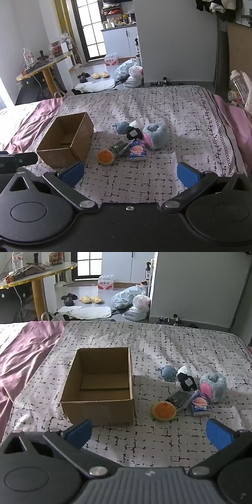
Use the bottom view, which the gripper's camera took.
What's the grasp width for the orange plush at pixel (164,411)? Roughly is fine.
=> ~61 mm
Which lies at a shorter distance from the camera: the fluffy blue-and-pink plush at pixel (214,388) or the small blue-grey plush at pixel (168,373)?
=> the fluffy blue-and-pink plush
